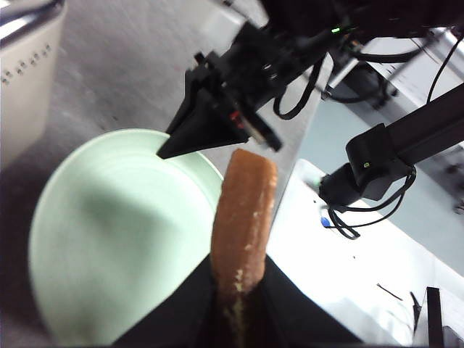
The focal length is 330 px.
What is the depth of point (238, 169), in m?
0.097
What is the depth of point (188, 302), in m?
0.081
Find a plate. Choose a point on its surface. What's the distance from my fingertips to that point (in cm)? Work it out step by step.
Where the fingertips would meet: at (240, 253), depth ≈ 12.3 cm
Plate: at (108, 231), depth ≈ 26.7 cm
Forward = object depth - fingertip depth = 26.7 - 12.3 = 14.4 cm
Right of the fingertips ≈ -10.5 cm
Down from the fingertips ≈ 1.7 cm
Total distance = √(forward² + right² + down²) = √(14.4² + (-10.5)² + 1.7²) = 17.9 cm
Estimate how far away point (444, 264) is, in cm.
65.3
